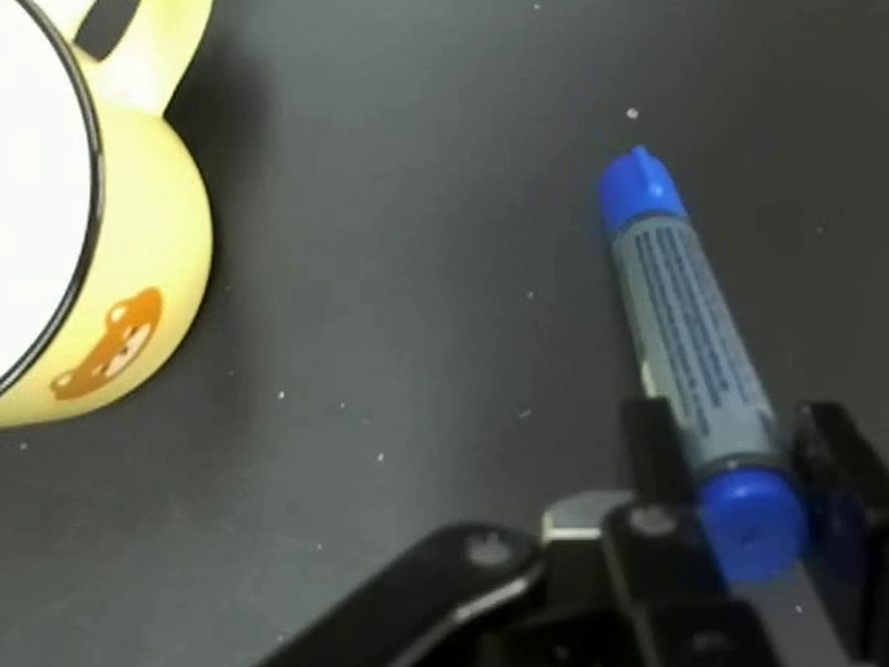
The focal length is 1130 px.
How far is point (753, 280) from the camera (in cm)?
27.7
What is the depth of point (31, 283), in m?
0.193
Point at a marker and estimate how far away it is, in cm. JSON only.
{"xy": [693, 358], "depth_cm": 18.4}
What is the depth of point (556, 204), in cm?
27.8
